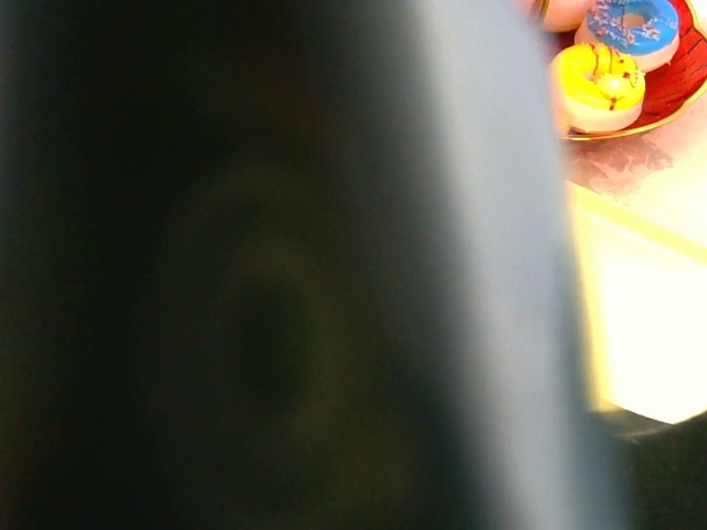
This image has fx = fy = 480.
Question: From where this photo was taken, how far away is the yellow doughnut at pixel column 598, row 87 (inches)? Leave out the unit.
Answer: 11.8

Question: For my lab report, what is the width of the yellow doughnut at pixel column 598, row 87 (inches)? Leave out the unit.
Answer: 2.2

